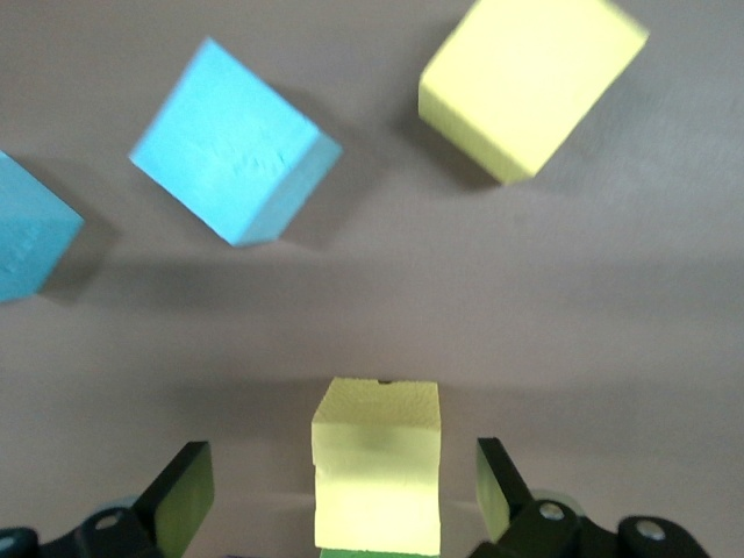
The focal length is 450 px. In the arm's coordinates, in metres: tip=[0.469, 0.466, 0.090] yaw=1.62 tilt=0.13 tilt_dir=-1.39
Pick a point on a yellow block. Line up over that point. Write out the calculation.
Yellow block: at (378, 458)
Spot straight below the gripper: (375, 364)
Offset right in the image ≈ 0.008 m
Offset up in the image ≈ -0.024 m
Image right, in the arm's axes = (cos(yaw), sin(yaw)) = (cos(1.62), sin(1.62)) = (-0.049, 0.999)
Image up, in the arm's axes = (-sin(yaw), cos(yaw)) = (-0.999, -0.049)
Move = offset right × image right + offset up × image up = 0.008 × (-0.049, 0.999) + (-0.024) × (-0.999, -0.049) = (0.024, 0.009) m
New position = tip + move = (0.469, 0.466) + (0.024, 0.009) = (0.493, 0.475) m
Distance to move = √(0.024² + 0.009²) = 0.026 m
Lined up before the move (within 0.02 m)? 0.026 ≥ 0.02, so no
